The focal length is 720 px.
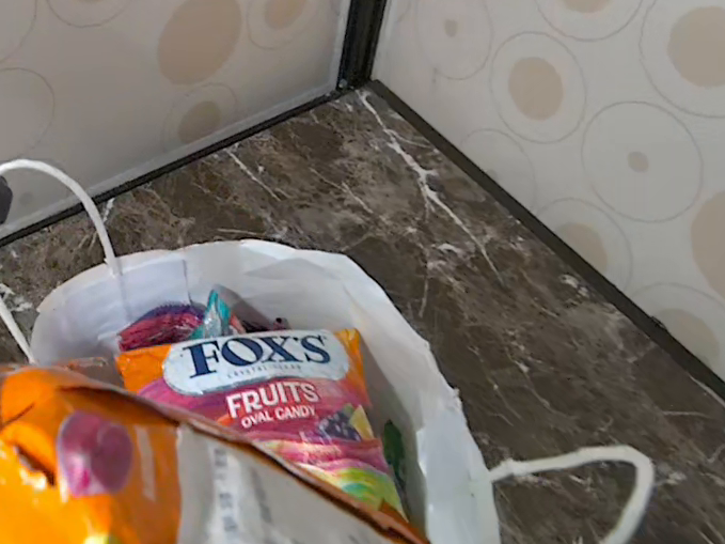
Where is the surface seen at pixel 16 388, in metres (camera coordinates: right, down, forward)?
(-0.050, 0.016, 0.096)

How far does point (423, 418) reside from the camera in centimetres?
37.2

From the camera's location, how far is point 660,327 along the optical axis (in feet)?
2.552

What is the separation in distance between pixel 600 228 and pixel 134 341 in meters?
0.538

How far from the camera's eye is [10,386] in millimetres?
97

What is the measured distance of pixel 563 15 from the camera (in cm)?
71.7

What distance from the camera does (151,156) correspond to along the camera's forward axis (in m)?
0.813

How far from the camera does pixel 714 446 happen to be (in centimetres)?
68.5

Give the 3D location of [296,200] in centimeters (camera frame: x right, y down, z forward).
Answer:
(-7.4, -7.0, 76.6)

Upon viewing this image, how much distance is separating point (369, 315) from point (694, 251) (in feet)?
1.392

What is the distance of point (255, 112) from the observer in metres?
0.891

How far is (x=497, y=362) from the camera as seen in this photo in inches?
27.27

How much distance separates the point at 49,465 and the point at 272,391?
266 mm

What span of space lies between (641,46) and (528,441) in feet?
1.041

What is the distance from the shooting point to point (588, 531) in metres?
0.617

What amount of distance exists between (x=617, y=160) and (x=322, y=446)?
493 millimetres

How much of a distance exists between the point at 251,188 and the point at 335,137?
0.123 m

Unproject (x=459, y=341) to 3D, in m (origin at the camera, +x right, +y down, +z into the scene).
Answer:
(0.074, 0.056, 0.697)
